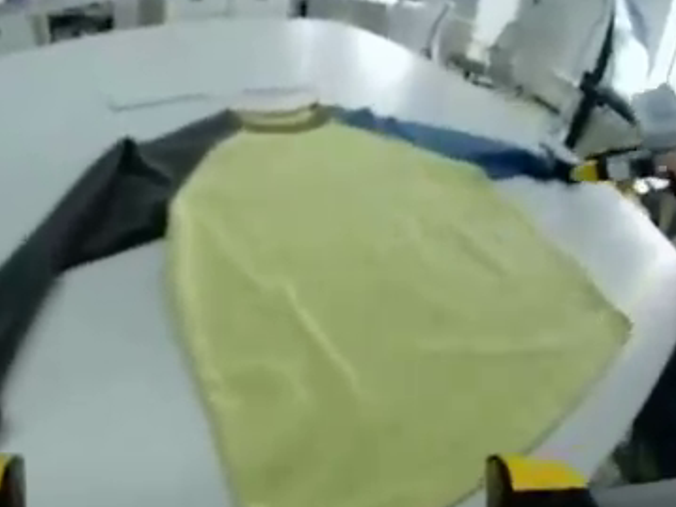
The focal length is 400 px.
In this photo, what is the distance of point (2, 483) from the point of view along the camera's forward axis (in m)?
0.06

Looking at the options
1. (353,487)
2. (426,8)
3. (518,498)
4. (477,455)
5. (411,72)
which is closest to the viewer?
(518,498)

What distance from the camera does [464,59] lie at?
319.3 centimetres

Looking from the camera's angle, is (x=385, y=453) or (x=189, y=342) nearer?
(x=385, y=453)

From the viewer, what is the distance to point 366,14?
259.9cm

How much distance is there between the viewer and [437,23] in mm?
2305

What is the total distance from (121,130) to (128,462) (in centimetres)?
36.0

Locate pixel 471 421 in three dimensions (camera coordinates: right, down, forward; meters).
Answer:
(0.082, 0.094, 0.212)

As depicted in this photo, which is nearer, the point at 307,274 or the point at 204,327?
the point at 204,327

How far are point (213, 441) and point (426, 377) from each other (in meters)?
0.13

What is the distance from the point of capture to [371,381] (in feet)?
0.71

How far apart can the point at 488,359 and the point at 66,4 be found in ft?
7.88

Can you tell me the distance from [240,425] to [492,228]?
290mm

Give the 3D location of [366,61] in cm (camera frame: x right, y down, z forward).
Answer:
(7.4, -39.3, 76.0)

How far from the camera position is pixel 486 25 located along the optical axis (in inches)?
141.60

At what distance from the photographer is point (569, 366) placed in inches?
10.24

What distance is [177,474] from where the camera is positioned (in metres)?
0.15

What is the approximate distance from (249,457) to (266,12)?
100.81 inches

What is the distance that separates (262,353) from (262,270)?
0.213ft

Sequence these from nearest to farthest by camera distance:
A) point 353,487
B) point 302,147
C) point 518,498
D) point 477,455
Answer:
point 518,498, point 353,487, point 477,455, point 302,147

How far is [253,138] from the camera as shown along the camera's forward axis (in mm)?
395

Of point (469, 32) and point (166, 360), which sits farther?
point (469, 32)

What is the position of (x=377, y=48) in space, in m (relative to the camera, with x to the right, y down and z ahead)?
(0.118, -0.498, 0.888)
